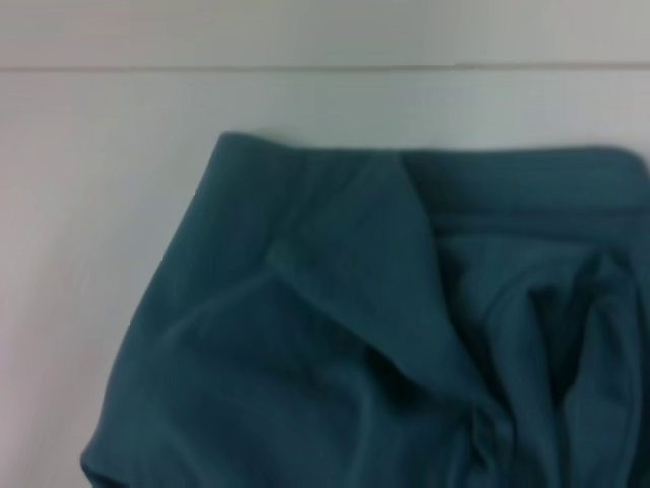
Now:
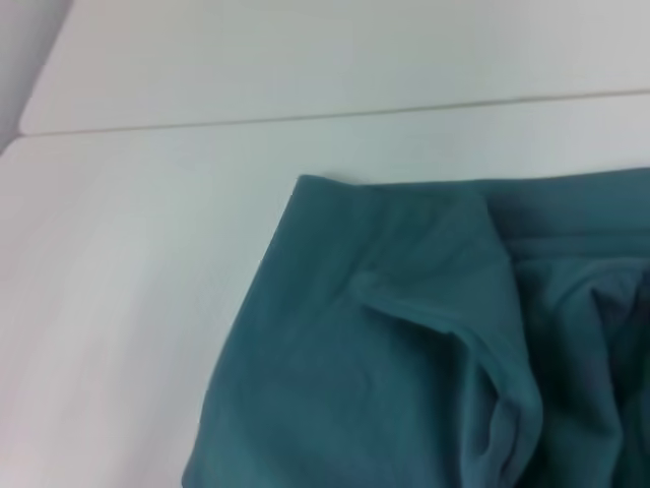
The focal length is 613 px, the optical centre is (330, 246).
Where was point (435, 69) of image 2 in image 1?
[377, 24]
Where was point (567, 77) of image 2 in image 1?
[516, 43]
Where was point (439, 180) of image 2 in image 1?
[377, 147]
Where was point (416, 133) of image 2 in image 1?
[355, 94]
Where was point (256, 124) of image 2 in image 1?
[177, 72]
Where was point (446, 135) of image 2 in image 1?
[386, 98]
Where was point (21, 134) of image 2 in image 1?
out of view
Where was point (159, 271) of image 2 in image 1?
[61, 233]
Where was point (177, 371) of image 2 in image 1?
[79, 346]
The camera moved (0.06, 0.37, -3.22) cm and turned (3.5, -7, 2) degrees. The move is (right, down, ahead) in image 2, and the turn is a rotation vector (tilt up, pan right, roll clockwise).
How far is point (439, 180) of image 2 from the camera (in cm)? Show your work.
In image 1: (377, 147)
Lens distortion: small
Corrected for the turn = (377, 147) rotated by (-3.5, 7, -2) degrees = (450, 181)
Shift in x = 450 - 439 = 11 px
Pixels from centre = 450 - 330 = 120 px
Depth = (focal length · move right - pixels from centre · move ahead) / shift = (613 · 0.06 - 120 · (-3.22)) / 11 = (36.78 - (-386.4)) / 11 = 423.18 / 11 = 38.5 cm
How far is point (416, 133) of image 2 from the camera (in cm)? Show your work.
In image 1: (355, 94)
Lens distortion: small
Corrected for the turn = (355, 94) rotated by (-3.5, 7, -2) degrees = (425, 130)
Shift in x = 425 - 416 = 9 px, too small to triangulate
Estimated depth ≈ 40.8 cm
